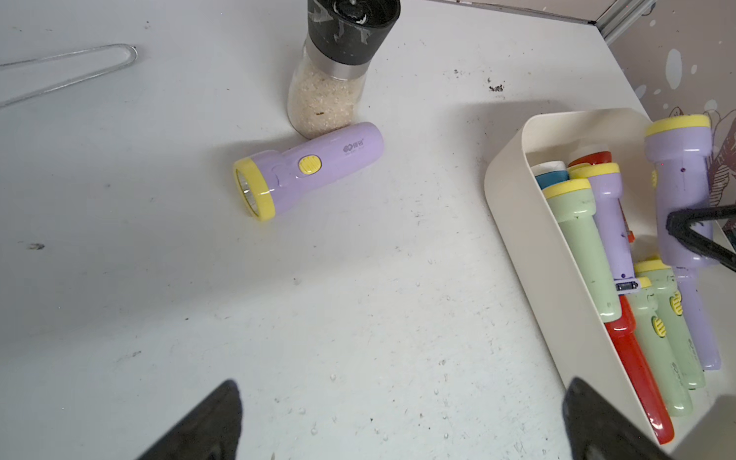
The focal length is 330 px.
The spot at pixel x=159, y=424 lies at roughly 21.8 centimetres from the camera.
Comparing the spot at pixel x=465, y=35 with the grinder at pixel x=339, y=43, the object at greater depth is the spot at pixel x=465, y=35.
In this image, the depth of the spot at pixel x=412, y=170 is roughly 33.4 centimetres.
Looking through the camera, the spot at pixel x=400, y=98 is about 36.1 centimetres away.
